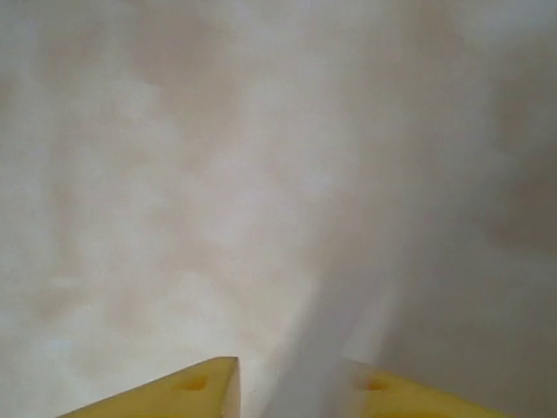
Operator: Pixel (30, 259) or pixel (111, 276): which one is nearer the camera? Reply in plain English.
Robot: Depth-wise, of pixel (30, 259) and pixel (111, 276), the nearer is pixel (111, 276).
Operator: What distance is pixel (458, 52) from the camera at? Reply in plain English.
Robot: The photo places pixel (458, 52) at a depth of 4.2in.
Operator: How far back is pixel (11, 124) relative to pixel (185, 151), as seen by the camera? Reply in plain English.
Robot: The front-to-back separation from pixel (185, 151) back to pixel (11, 124) is 4.3in.
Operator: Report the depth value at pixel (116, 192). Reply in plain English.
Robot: The distance between the lens and pixel (116, 192) is 7.7in.
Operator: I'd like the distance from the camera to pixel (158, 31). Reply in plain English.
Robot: The estimated depth of pixel (158, 31) from the camera is 7.2in.
